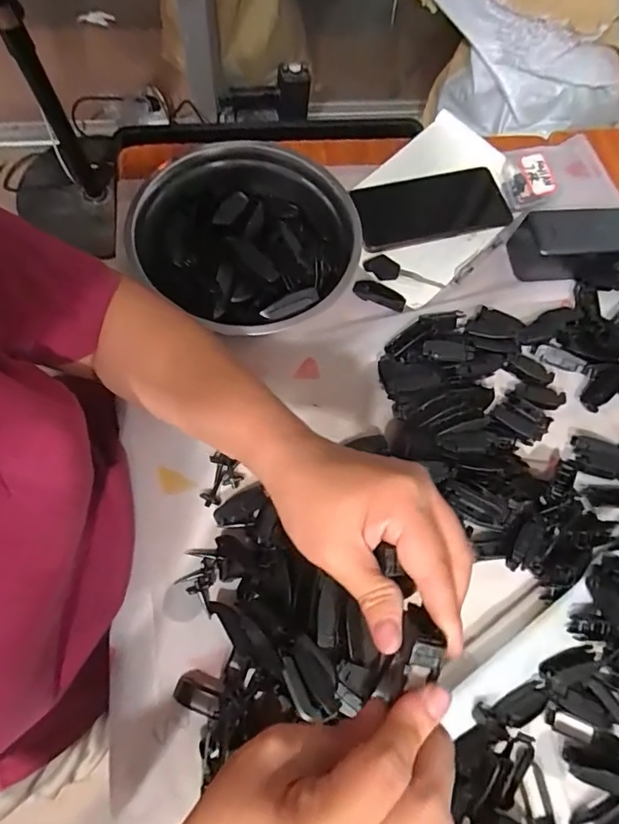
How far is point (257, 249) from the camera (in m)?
0.42
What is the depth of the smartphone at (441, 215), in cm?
52.4
